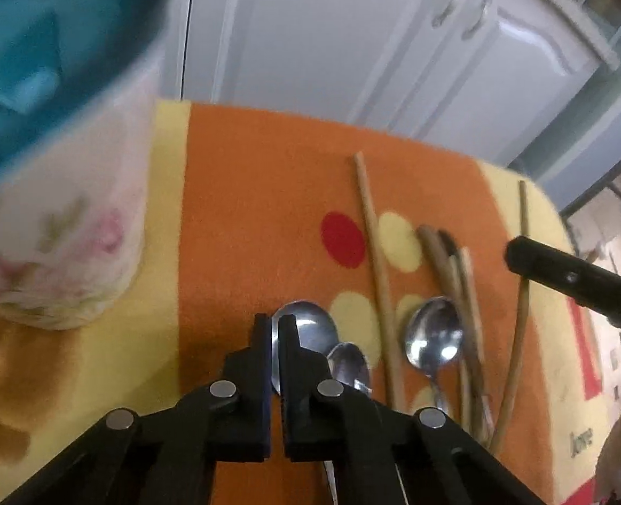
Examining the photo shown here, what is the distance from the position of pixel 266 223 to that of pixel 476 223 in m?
0.173

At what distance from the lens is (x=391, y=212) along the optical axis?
0.214 meters

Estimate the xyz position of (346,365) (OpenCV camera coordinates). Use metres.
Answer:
(0.017, 0.050, 0.139)

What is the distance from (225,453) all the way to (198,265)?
4.10 inches

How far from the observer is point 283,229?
7.07 inches

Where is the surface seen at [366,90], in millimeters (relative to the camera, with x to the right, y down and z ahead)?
(119, -322, 599)

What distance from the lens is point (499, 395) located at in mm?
179

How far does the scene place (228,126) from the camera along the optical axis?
0.201 metres

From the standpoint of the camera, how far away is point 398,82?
58.3 centimetres

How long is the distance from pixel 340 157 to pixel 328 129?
2.9cm

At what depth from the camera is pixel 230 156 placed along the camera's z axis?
7.50 inches

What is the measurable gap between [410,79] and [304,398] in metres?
0.656

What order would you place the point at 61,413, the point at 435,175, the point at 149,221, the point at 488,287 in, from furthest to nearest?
the point at 435,175
the point at 488,287
the point at 149,221
the point at 61,413

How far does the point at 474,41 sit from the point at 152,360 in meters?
0.697

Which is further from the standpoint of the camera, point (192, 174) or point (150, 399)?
point (192, 174)

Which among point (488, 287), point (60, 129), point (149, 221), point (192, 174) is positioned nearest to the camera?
point (60, 129)

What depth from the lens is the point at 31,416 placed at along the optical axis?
3.62 inches

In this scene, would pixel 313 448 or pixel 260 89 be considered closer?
pixel 313 448

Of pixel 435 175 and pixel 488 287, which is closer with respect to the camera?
pixel 488 287

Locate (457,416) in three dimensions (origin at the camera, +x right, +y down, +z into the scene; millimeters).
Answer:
(89, 95, 162)

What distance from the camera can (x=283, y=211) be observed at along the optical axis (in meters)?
0.185

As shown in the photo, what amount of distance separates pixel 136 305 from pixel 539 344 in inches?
11.15

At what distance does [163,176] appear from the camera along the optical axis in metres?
0.169
